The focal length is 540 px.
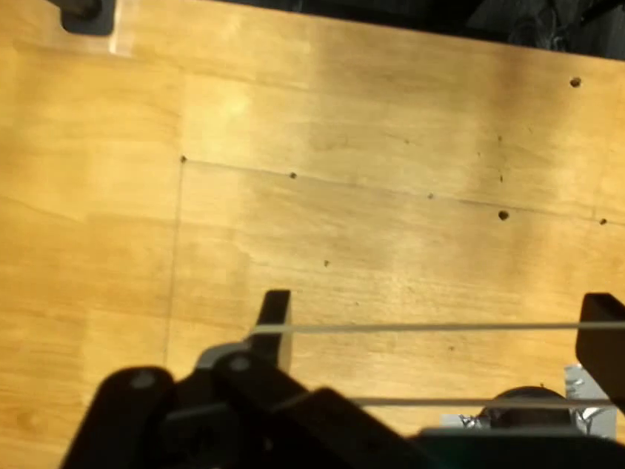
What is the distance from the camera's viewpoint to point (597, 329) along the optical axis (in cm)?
14.3

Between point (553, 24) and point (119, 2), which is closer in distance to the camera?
point (119, 2)

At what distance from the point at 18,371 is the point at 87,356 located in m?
0.07

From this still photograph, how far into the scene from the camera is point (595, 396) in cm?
50.5

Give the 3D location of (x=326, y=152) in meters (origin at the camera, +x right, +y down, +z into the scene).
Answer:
(0.014, -0.075, 0.500)

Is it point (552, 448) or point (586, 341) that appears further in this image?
point (586, 341)

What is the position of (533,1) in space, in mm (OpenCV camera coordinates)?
(492, -517, 1188)

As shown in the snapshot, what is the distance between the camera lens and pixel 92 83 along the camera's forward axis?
1.673 ft

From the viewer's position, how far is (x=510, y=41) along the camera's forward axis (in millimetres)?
1075

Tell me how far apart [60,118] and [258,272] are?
0.23 metres

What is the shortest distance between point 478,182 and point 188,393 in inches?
16.82

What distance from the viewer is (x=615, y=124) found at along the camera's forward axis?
0.48 metres

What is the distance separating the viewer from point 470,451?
0.290 ft

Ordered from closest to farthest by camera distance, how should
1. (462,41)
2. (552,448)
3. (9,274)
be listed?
(552,448) → (462,41) → (9,274)

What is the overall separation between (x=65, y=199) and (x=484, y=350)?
422 mm

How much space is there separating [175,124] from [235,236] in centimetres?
11.8

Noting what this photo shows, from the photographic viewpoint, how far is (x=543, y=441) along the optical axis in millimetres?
90

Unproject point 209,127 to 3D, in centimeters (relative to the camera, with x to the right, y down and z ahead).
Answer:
(-9.4, -9.9, 50.6)

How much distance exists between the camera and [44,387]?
0.55 meters

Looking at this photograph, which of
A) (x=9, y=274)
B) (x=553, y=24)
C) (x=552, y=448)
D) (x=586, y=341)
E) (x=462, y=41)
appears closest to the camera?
(x=552, y=448)

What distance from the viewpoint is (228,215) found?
20.22 inches

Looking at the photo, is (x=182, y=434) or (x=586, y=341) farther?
(x=586, y=341)

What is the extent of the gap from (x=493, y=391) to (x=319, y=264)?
206 mm
